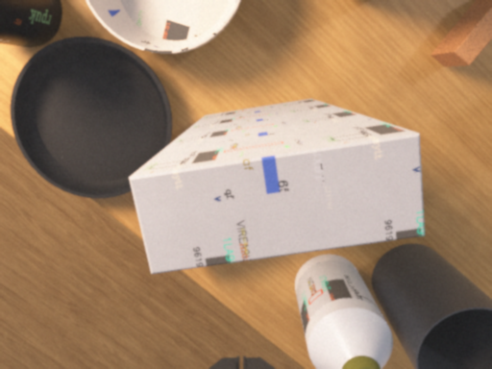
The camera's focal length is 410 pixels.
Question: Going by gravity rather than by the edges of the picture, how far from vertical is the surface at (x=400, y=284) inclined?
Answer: 1°

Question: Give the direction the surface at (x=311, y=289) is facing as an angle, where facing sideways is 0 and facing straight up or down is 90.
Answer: 0°

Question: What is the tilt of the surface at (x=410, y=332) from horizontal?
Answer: 90°

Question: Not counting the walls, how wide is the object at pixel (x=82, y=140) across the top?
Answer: 13.8 centimetres

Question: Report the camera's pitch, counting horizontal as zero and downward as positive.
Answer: 76°

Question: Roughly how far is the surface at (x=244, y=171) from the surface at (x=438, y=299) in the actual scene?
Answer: 25.3 centimetres

